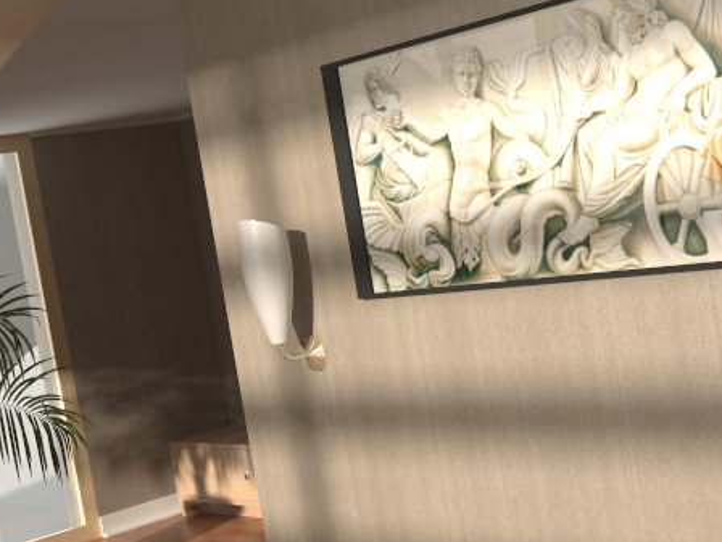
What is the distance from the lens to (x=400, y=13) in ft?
9.23

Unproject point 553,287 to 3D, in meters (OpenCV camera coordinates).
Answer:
(0.35, 0.03, 2.64)

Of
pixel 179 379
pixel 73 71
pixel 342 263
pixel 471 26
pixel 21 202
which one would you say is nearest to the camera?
pixel 471 26

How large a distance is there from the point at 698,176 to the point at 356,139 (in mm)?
796

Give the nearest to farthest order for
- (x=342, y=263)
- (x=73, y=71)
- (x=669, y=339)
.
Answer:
(x=669, y=339), (x=342, y=263), (x=73, y=71)

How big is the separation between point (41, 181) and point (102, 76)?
2.31 m

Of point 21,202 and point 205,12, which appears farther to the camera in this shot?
point 21,202

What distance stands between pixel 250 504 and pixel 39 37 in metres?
4.00

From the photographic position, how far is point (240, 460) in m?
8.04

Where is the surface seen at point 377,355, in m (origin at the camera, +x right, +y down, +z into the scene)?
(0.03, 0.18, 3.01)

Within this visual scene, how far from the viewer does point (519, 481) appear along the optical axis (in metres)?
2.77

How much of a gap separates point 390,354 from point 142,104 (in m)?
4.93

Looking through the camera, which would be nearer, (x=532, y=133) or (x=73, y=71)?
(x=532, y=133)

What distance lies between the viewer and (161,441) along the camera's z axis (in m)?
8.63

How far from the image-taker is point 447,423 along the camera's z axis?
289 cm

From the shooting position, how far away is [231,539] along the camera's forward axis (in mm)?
7713

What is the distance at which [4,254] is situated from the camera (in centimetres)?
802

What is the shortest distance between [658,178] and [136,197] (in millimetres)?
6498

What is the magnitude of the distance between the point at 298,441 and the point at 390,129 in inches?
31.2

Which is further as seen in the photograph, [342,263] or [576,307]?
[342,263]

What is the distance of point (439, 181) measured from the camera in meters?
2.79

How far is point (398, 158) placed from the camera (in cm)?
286

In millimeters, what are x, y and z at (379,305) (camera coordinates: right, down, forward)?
(38, 72, 2979)
